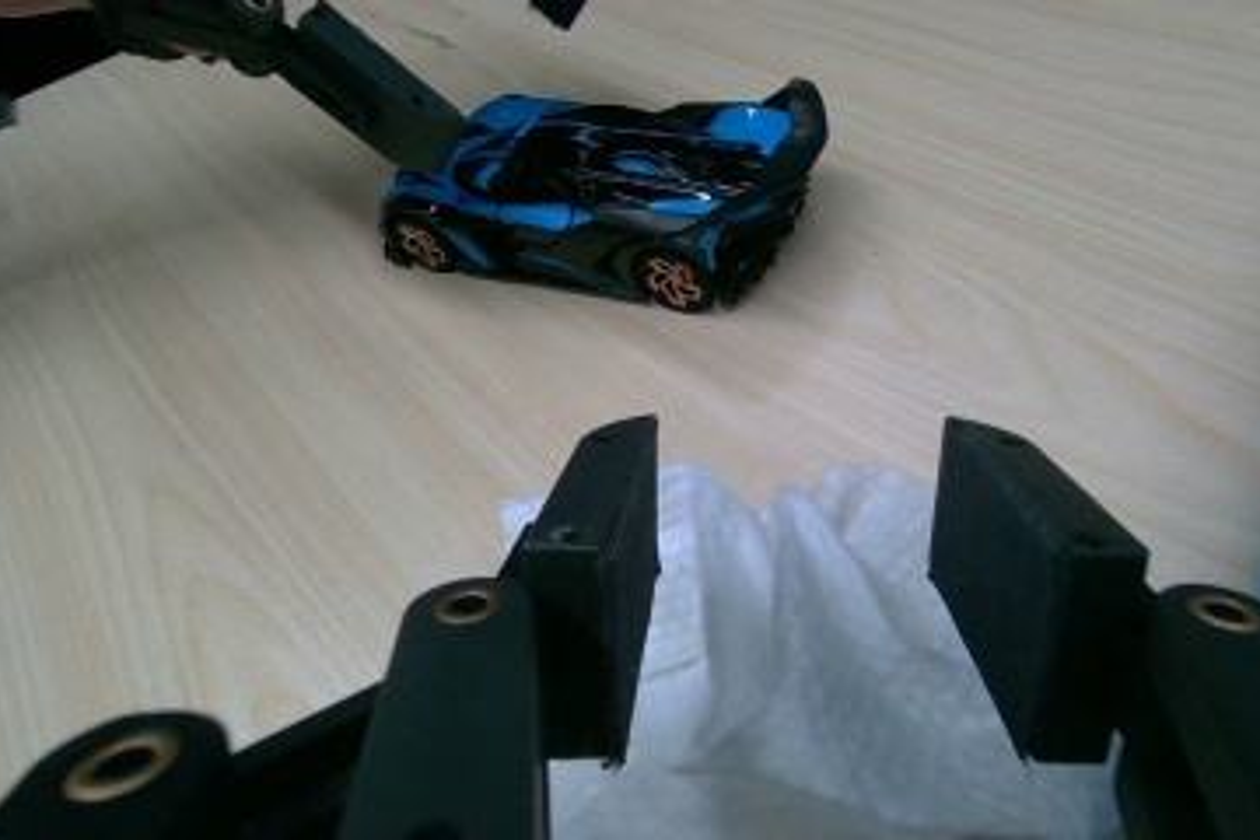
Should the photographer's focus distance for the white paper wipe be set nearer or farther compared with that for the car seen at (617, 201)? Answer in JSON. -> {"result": "nearer"}
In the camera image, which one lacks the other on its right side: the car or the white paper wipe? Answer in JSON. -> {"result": "the white paper wipe"}
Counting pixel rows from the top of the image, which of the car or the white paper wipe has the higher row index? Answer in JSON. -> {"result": "the white paper wipe"}
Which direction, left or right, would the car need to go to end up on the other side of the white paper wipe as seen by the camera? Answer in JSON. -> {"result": "right"}
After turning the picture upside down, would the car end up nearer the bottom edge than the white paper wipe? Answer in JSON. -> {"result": "yes"}
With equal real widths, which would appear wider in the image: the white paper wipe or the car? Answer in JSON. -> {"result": "the white paper wipe"}
